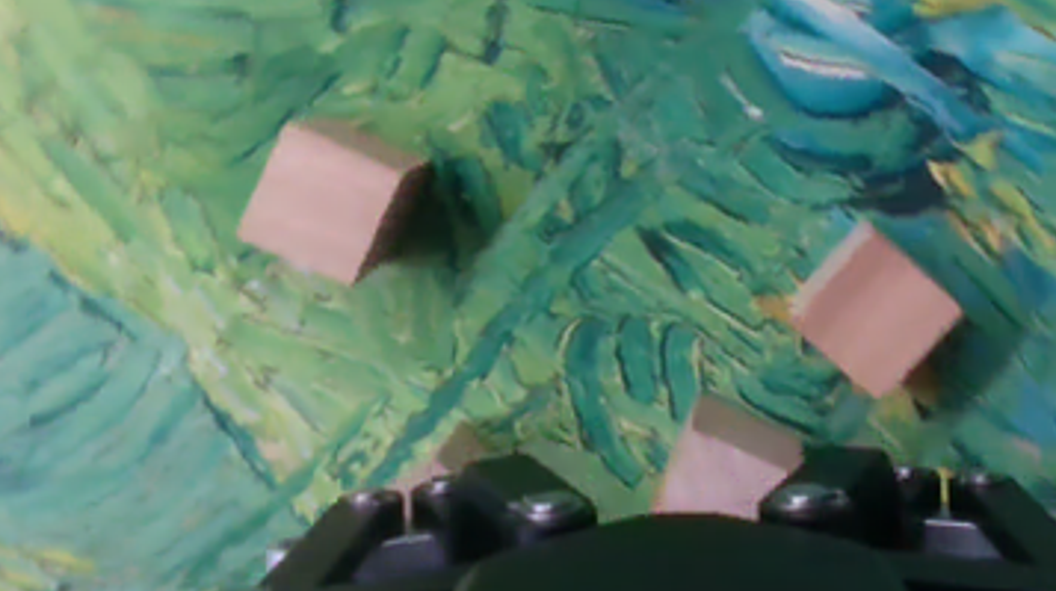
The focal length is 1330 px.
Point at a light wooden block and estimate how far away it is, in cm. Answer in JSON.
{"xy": [874, 314], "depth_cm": 31.4}
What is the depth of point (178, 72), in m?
0.344
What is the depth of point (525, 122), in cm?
34.2
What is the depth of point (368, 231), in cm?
31.5
